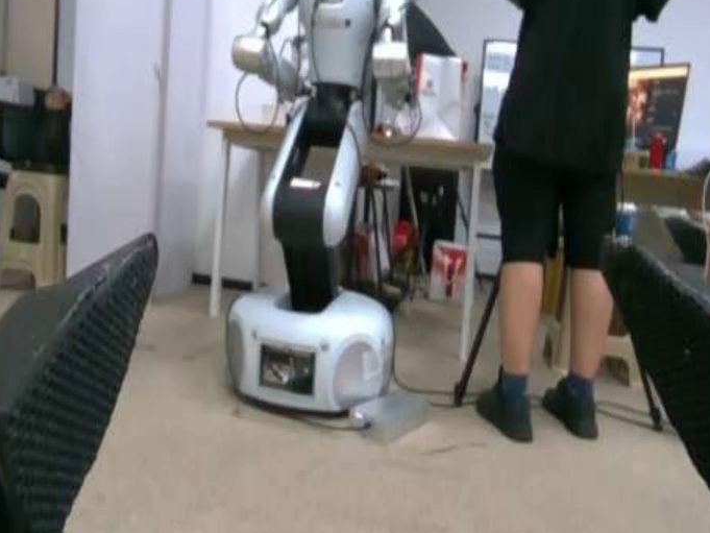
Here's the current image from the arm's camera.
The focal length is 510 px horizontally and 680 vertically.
* **front-most of the spot at (584, 428), the spot at (223, 178):** The spot at (584, 428)
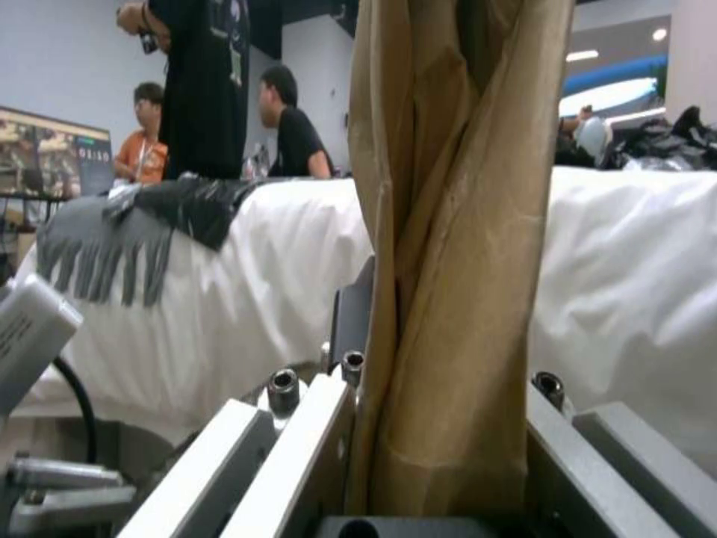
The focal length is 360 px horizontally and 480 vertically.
* **front-most of the spot at (74, 185), the spot at (604, 297):** The spot at (604, 297)
